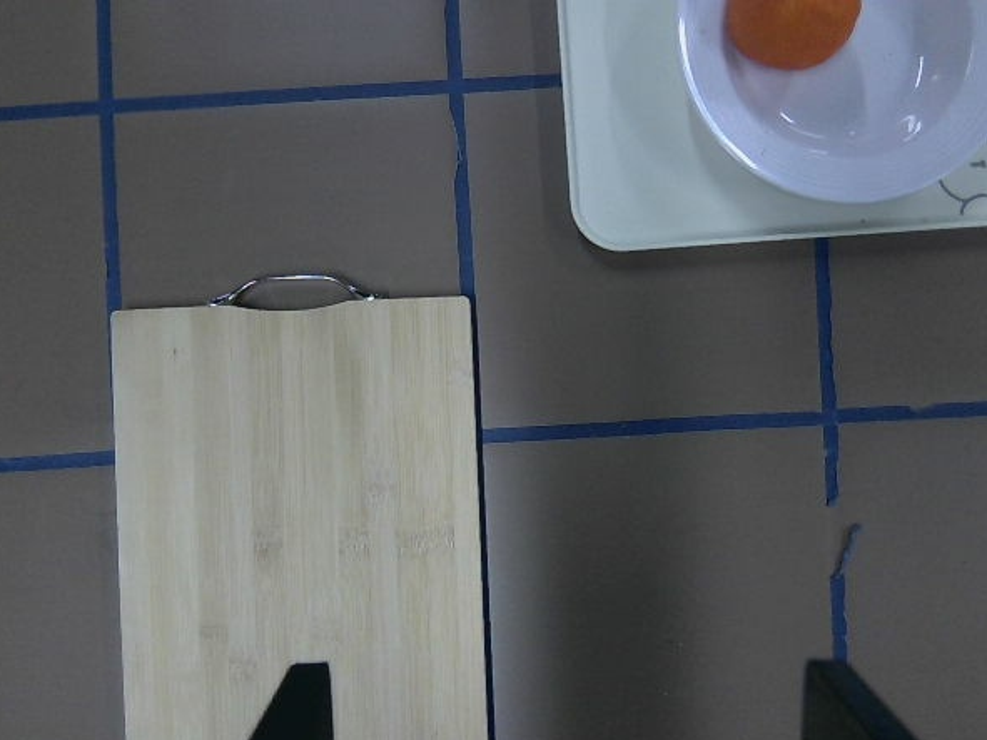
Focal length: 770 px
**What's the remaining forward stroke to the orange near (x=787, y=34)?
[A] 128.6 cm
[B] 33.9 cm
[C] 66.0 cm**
[B]

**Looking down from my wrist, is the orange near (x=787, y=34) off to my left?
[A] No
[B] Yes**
[A]

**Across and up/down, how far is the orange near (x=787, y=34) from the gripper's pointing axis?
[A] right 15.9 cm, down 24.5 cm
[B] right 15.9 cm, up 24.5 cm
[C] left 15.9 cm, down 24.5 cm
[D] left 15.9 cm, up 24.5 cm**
[B]

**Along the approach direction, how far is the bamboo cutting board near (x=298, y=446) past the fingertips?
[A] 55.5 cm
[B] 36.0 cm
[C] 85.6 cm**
[B]

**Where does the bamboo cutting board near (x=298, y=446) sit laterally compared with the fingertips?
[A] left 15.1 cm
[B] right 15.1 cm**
[A]

